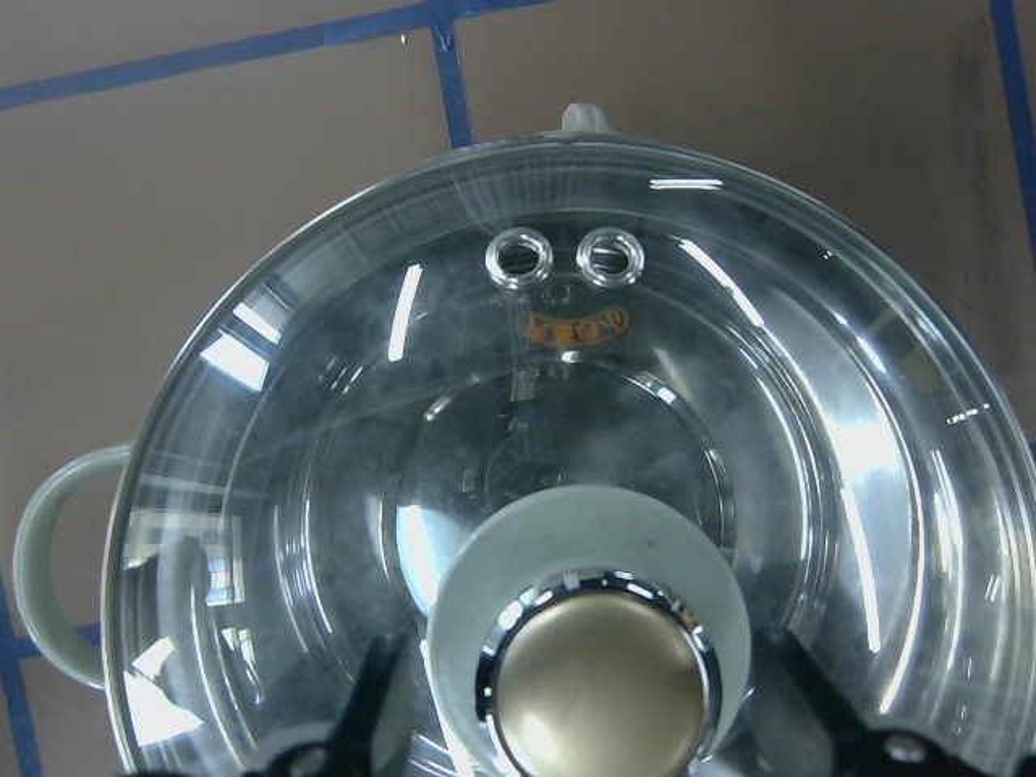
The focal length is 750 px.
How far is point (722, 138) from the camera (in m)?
0.321
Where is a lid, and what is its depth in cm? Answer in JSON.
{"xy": [591, 243], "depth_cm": 20.1}
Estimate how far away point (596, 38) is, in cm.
32.0
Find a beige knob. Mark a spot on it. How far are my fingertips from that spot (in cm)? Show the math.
Where the fingertips would meet: pixel (578, 664), depth ≈ 16.0 cm
Beige knob: pixel (599, 695), depth ≈ 13.1 cm
Ahead = object depth − fingertip depth = 13.1 − 16.0 = -2.9 cm
Right of the fingertips ≈ 0.2 cm
Down from the fingertips ≈ -0.6 cm
Distance = √(ahead² + right² + down²) = √((-2.9)² + 0.2² + (-0.6)²) = 3.0 cm
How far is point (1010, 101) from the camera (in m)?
0.322
